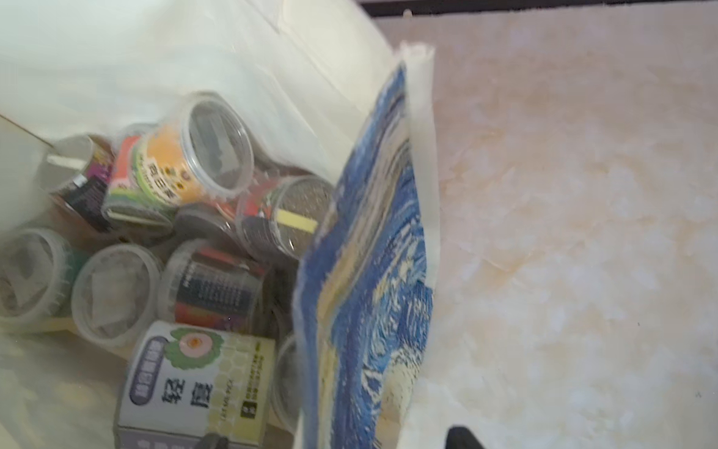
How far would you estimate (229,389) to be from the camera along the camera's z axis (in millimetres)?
249

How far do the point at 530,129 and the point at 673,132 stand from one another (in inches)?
5.05

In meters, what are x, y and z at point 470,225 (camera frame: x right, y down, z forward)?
(0.107, 0.001, 0.407)

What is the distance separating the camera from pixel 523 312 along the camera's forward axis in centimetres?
37.9

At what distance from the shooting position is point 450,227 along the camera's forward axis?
40.9 cm

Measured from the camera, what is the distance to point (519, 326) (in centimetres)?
37.5

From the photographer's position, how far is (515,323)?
1.235ft

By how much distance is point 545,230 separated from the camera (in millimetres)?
397

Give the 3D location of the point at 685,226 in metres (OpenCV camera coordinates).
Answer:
(0.292, 0.002, 0.384)

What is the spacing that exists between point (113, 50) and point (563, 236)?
38.1cm

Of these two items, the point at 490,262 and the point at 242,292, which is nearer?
the point at 242,292

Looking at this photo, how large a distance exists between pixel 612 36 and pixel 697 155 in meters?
0.14

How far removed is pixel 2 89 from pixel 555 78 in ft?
1.56

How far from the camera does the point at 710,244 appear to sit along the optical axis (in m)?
0.38

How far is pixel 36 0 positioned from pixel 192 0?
74mm

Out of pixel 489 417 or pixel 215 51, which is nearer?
pixel 215 51

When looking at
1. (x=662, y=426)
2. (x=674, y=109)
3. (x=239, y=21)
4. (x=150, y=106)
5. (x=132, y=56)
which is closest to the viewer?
(x=239, y=21)

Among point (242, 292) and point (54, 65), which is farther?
point (242, 292)

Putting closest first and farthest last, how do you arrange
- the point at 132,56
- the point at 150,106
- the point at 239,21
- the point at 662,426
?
the point at 239,21 → the point at 132,56 → the point at 150,106 → the point at 662,426

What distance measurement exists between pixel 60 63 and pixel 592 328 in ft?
1.42

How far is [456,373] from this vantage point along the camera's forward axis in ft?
1.22

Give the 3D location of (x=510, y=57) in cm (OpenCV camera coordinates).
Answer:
(16.3, -16.9, 45.6)

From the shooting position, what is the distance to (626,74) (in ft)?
1.43
